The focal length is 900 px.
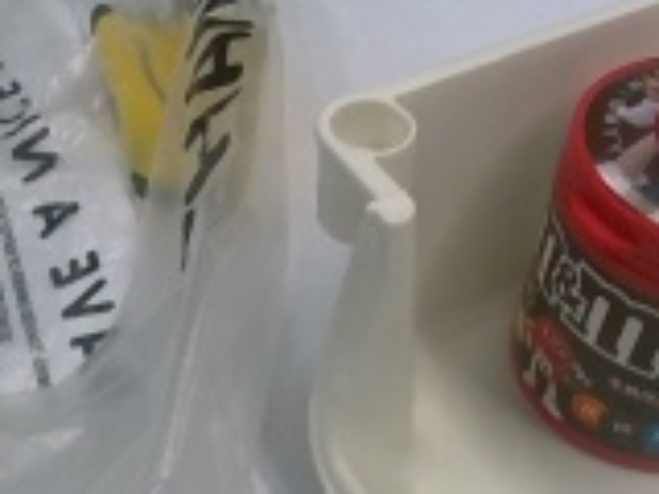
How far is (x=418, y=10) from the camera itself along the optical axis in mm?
353

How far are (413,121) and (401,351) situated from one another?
0.047 metres

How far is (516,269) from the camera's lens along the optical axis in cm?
24.3

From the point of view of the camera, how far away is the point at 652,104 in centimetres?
18.7

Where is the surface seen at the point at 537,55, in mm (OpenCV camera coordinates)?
(44, -41, 196)

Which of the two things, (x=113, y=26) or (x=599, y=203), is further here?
(x=113, y=26)

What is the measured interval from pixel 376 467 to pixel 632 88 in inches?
3.86

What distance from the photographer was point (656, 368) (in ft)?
0.605

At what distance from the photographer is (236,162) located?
0.209 meters

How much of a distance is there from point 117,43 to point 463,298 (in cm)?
15.3

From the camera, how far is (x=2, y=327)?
0.767 ft

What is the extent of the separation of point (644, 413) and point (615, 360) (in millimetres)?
16

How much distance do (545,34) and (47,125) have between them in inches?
6.36

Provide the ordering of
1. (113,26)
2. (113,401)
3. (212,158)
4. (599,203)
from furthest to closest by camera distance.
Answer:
(113,26)
(212,158)
(113,401)
(599,203)

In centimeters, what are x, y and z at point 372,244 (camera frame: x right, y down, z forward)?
(0.8, 0.0, 15.9)

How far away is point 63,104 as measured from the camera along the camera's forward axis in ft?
0.959

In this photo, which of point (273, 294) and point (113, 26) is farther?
point (113, 26)

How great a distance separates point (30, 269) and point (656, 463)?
17.1 cm

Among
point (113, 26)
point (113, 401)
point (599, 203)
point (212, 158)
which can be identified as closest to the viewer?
point (599, 203)

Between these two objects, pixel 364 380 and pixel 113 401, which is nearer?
pixel 364 380

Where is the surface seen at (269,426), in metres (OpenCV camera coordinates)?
(-0.015, 0.044, 0.217)

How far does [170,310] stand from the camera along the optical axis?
0.708ft

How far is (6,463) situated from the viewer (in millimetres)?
176
